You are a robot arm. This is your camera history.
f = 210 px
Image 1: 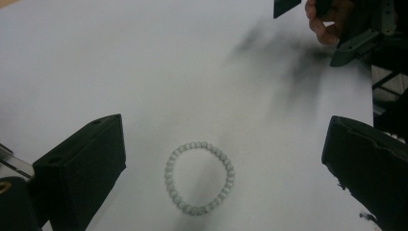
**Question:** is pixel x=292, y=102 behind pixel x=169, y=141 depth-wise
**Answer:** yep

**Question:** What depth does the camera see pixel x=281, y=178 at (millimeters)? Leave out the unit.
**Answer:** 201

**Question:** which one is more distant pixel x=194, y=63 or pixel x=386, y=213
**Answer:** pixel x=194, y=63

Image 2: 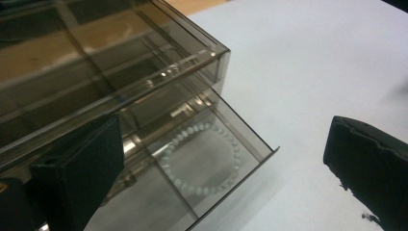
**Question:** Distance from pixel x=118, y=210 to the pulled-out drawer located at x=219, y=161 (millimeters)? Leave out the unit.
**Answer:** 103

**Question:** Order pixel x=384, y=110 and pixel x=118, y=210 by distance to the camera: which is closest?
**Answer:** pixel x=118, y=210

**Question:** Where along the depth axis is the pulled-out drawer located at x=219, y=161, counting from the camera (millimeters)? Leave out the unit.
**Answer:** 215

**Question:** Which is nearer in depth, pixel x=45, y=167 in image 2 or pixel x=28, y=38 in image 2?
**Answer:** pixel x=45, y=167 in image 2

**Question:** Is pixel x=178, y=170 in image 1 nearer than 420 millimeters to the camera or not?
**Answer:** yep

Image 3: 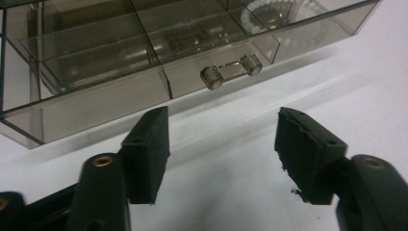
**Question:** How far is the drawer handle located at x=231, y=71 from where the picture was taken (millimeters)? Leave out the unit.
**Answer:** 118

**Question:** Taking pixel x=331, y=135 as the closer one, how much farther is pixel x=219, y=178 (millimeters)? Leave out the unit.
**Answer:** 57

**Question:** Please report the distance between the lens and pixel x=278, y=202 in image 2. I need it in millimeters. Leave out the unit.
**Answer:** 197

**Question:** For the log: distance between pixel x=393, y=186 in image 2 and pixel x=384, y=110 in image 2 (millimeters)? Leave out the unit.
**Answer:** 282

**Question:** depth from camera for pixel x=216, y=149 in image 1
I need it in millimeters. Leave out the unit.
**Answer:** 207

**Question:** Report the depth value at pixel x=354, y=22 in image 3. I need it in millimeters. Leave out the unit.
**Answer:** 144

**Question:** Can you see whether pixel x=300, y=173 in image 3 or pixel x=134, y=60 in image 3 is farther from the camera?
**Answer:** pixel x=134, y=60 in image 3

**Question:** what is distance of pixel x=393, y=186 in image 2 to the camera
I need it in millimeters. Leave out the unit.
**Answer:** 61

